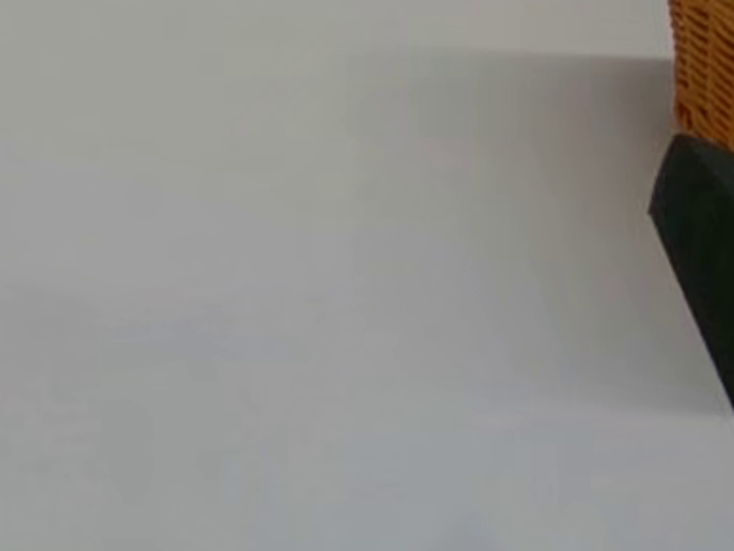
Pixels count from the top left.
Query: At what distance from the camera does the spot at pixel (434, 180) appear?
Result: 49.2 cm.
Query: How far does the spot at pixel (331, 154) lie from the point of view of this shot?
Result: 49.2 cm.
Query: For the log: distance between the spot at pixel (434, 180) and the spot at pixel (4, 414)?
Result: 20.5 cm.
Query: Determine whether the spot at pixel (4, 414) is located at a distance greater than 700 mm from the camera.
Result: No.
